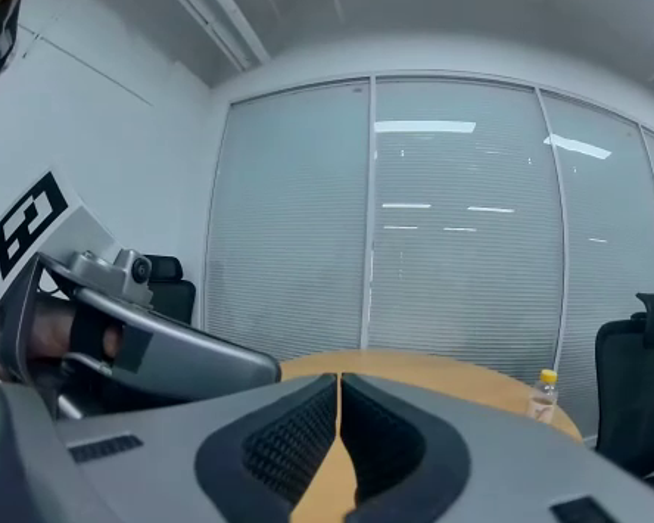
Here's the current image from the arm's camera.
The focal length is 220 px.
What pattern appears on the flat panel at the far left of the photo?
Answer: A black-and-white, blocky marker pattern
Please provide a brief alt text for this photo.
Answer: A wide-angle view past a gripper's jaws shows a round table, office chairs and a glass-partitioned wall.
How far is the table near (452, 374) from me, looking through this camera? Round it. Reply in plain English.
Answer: 74 cm.
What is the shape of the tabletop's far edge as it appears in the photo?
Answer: Curved
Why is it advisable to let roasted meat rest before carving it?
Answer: Resting the meat allows it to retain more of its juices when it is carved.
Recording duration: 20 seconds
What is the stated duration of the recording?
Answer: 20 seconds
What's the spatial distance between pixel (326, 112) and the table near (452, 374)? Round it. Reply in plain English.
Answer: About 159 cm apart.
